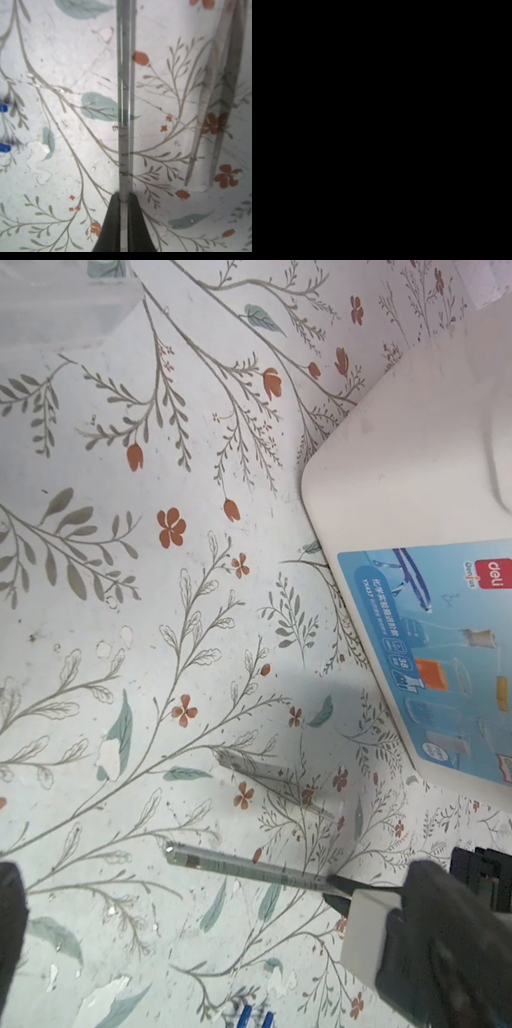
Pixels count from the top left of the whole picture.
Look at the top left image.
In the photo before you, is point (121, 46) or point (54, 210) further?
point (54, 210)

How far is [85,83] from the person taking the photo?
0.236 ft

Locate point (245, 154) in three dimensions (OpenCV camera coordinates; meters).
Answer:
(0.069, 0.015, 0.083)

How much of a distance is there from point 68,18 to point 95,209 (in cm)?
10.9

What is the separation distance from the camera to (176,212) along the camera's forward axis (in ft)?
0.33

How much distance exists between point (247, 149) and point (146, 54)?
0.250ft

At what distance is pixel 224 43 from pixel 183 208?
9.5cm

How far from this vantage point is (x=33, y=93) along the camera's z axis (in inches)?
2.93

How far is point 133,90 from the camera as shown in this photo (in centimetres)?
7.3

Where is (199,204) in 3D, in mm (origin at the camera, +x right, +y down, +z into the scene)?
(49, 49, 96)

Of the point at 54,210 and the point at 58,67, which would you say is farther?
the point at 54,210

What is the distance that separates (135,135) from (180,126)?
0.99 inches

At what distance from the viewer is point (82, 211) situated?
10.3 cm

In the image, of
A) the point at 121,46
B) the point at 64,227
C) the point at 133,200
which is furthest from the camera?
the point at 64,227

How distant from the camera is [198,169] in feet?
0.29

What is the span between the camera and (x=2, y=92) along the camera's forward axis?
75mm

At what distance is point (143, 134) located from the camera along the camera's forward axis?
0.265 ft
